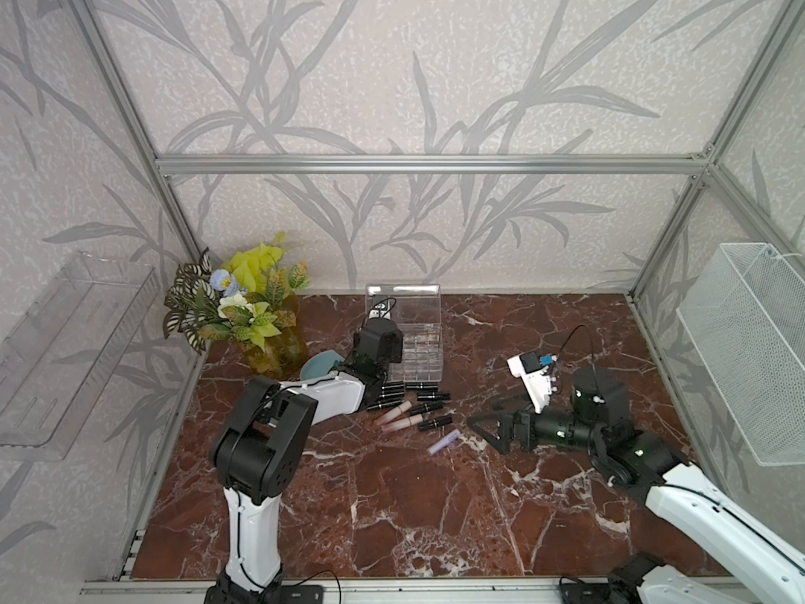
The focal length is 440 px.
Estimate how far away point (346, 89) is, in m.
0.871
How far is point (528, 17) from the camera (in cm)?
77.9
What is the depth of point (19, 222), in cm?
65.6
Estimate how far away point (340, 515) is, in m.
0.852
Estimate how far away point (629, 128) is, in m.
0.932
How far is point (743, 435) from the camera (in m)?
0.735
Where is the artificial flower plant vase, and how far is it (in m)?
(249, 298), 0.908 m
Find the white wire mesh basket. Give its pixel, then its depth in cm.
(802, 395), 61.7 cm
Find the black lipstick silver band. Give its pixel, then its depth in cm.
(428, 426), 96.7 cm
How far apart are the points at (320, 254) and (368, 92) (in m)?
0.432
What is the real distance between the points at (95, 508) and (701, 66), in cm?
139.5
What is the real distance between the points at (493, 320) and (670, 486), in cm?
69.0
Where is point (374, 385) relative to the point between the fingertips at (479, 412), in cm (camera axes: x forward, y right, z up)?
3.0, -17.6, 4.0
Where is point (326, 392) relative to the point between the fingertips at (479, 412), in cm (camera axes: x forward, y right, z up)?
-10.3, -23.5, 4.7
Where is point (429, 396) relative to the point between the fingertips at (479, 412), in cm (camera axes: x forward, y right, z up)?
27.2, -7.0, -1.5
